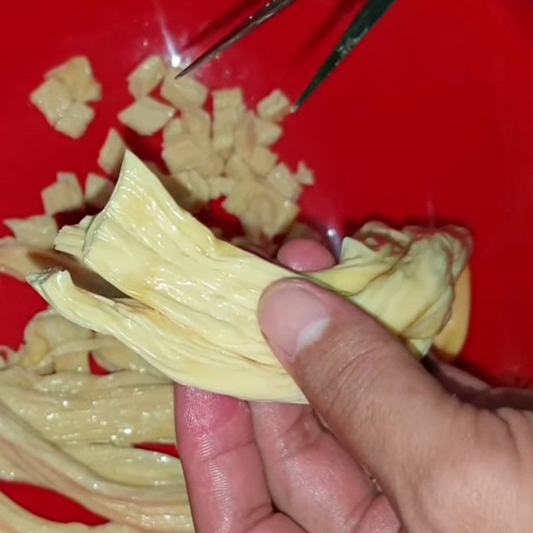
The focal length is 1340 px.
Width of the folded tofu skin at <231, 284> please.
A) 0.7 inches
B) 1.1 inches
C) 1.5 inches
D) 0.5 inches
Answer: C
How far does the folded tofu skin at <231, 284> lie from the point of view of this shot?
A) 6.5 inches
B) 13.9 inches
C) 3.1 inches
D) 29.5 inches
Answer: B
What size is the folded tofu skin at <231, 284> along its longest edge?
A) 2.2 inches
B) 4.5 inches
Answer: B
